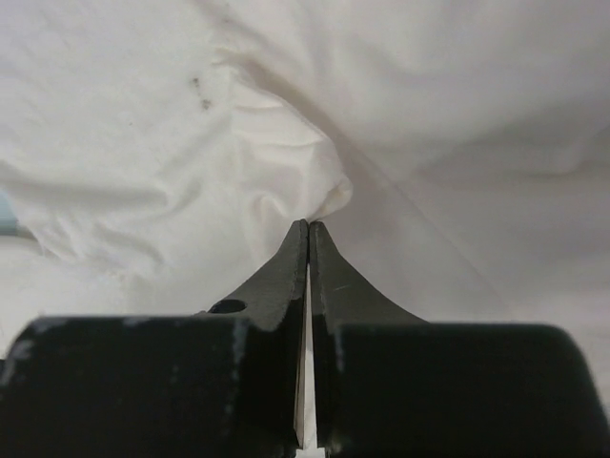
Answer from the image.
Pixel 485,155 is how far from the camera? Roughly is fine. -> 18cm
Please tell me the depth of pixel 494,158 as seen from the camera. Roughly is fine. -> 18cm
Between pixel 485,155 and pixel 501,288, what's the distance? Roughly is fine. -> 7cm
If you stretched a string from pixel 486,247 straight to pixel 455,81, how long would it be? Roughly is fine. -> 8cm
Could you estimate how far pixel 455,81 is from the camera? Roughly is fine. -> 17cm
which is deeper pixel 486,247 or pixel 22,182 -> pixel 22,182
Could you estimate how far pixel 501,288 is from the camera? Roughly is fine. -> 19cm
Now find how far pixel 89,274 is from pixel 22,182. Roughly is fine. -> 7cm
